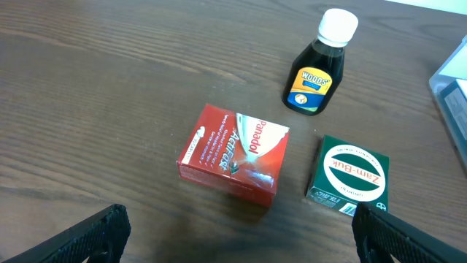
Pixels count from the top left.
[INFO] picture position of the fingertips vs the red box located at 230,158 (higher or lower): lower
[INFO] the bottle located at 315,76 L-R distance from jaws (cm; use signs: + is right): 8
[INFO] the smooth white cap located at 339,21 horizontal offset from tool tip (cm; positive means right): 9
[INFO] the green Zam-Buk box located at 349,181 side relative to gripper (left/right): right
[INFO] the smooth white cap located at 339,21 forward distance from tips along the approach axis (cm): 15
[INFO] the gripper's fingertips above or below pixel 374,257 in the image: above
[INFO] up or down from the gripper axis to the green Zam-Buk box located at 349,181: down
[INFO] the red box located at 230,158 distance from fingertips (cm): 11
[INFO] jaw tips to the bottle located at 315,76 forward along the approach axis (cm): 17
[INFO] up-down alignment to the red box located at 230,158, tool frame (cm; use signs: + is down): 4
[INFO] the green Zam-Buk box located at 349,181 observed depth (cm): 21
